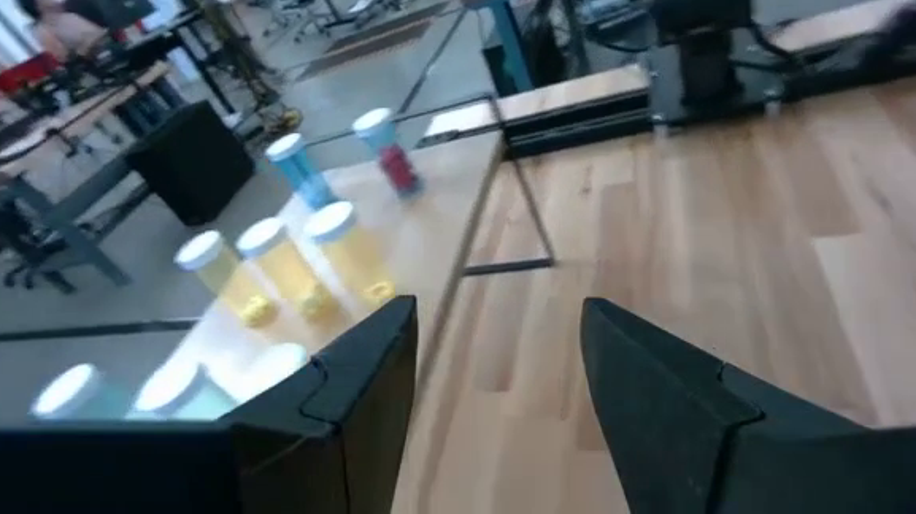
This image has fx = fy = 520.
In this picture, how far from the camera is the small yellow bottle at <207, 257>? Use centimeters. 29.9
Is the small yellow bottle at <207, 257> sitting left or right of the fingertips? left
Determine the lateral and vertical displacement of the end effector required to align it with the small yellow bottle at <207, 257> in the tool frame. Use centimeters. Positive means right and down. [-16.0, 6.1]
